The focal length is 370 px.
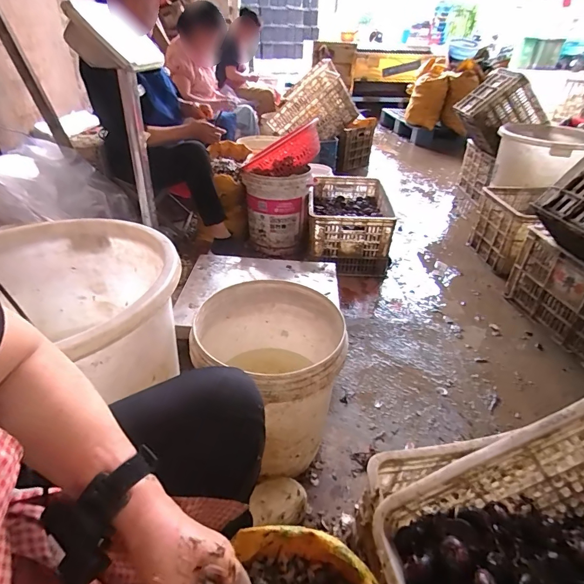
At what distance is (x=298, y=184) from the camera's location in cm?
156.2

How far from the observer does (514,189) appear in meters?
1.78

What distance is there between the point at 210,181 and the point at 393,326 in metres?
0.90

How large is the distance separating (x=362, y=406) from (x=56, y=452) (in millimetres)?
847

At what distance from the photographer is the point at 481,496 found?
1.607ft

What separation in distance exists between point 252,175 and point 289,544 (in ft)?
4.46

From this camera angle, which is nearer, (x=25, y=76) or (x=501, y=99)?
(x=25, y=76)

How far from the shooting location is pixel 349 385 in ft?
3.60

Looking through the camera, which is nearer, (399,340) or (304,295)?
(304,295)

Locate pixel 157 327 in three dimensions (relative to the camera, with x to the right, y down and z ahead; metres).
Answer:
(-0.233, 0.061, 0.647)

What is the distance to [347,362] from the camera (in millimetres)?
1167

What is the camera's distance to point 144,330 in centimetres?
61.3

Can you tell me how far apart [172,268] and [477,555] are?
579mm

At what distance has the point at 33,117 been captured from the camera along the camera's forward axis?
155.5 centimetres

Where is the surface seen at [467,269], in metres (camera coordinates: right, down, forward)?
(0.817, -0.105, 1.737)

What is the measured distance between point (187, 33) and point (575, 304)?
2255 millimetres

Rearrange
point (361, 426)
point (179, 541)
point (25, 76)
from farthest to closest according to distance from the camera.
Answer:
1. point (25, 76)
2. point (361, 426)
3. point (179, 541)

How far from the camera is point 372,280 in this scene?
5.225ft

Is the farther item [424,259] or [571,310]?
[424,259]

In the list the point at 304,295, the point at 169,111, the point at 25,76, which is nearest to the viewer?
the point at 304,295

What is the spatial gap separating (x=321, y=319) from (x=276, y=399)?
26.7cm

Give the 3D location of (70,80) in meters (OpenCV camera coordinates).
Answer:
(-1.212, -1.156, 2.036)

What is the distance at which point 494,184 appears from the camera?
188.9 cm
